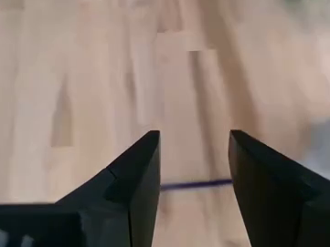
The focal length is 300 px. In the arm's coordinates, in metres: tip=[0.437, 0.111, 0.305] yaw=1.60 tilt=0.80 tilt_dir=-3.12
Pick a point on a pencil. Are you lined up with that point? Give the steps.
Pencil: pixel (193, 185)
Spot straight below the gripper: (174, 205)
Error right in the picture ≈ 0.026 m
Error up in the picture ≈ 0.025 m
Picture right, in the arm's axes = (cos(yaw), sin(yaw)) = (cos(1.60), sin(1.60)) = (-0.029, 1.000)
Picture up, in the arm's axes = (-sin(yaw), cos(yaw)) = (-1.000, -0.029)
Move = error right · picture right + error up · picture up = 0.026 · (-0.029, 1.000) + 0.025 · (-1.000, -0.029) = (-0.026, 0.025) m
Goal = tip + move = (0.437, 0.111) + (-0.026, 0.025) = (0.411, 0.136) m
Distance to move = √((-0.026)² + 0.025²) = 0.036 m
Lined up (within 0.02 m)? 0.036 ≥ 0.02, so no
